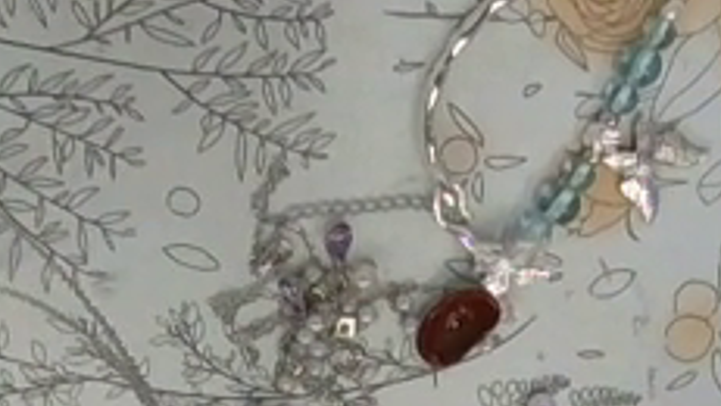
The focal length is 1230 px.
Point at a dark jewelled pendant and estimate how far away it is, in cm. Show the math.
Position in the image: (463, 320)
Opposite edges: (422, 357), (489, 291)
Size in pixels = √((489 - 422)² + (357 - 291)²) = 94 px
Actual size ≈ 1.9 cm
Depth = focal length × actual size / size in pixels = 1230 × 1.9 / 94 = 24.9 cm
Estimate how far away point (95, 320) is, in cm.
24.8
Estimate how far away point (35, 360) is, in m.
0.250
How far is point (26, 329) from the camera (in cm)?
24.8
